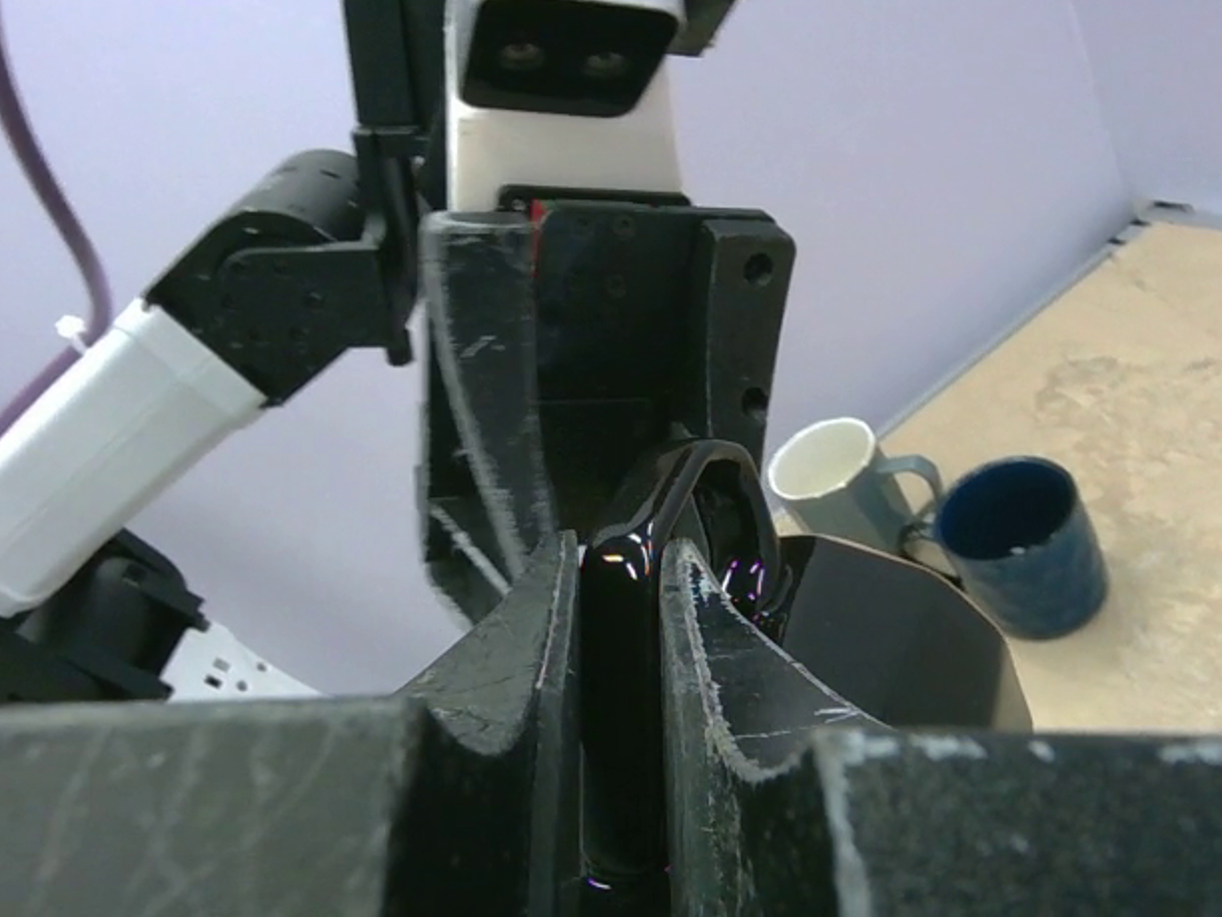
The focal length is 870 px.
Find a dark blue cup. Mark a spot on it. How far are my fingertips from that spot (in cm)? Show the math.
Where the fingertips would meet: at (622, 603), depth ≈ 14.8 cm
Dark blue cup: at (1031, 502), depth ≈ 57.3 cm
Forward = object depth - fingertip depth = 57.3 - 14.8 = 42.5 cm
Right of the fingertips ≈ 26.6 cm
Down from the fingertips ≈ 0.9 cm
Straight-line distance = sqrt(forward^2 + right^2 + down^2) = sqrt(42.5^2 + 26.6^2 + 0.9^2) = 50.1 cm
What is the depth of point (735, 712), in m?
0.077
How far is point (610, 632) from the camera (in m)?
0.099
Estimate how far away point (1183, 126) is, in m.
0.749
